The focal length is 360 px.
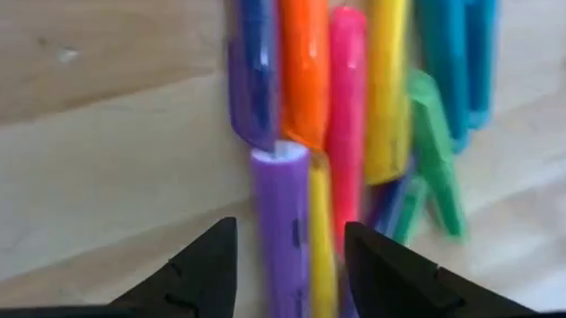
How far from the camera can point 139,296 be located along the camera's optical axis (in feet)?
0.195

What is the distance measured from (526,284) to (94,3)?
0.832ft

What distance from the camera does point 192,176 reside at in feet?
0.369

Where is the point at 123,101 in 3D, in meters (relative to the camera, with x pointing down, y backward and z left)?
(-0.016, -0.097, 0.044)

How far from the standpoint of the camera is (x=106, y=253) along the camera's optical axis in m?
0.111

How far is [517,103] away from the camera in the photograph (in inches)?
6.06

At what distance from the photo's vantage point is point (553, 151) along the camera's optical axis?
0.175 meters

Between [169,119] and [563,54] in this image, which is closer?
[169,119]

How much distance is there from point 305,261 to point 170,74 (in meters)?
0.075

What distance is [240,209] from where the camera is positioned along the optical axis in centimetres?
12.3

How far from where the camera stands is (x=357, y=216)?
0.136 metres

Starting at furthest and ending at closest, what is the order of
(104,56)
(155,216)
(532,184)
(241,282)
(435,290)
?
(532,184), (241,282), (155,216), (104,56), (435,290)

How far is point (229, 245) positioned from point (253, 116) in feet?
0.126

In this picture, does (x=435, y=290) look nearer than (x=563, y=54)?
Yes

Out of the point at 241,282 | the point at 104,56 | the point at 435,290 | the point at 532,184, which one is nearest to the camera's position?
the point at 435,290

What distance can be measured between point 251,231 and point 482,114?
0.096 metres

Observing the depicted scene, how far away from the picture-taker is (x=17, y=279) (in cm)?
10.3

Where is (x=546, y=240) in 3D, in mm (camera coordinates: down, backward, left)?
(45, -203, -145)

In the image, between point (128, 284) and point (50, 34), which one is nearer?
point (50, 34)

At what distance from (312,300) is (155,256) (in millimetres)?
63

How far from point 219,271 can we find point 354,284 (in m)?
0.041

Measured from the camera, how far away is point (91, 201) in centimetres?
10.3

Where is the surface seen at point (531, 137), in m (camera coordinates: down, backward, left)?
(-0.009, -0.165, -0.110)
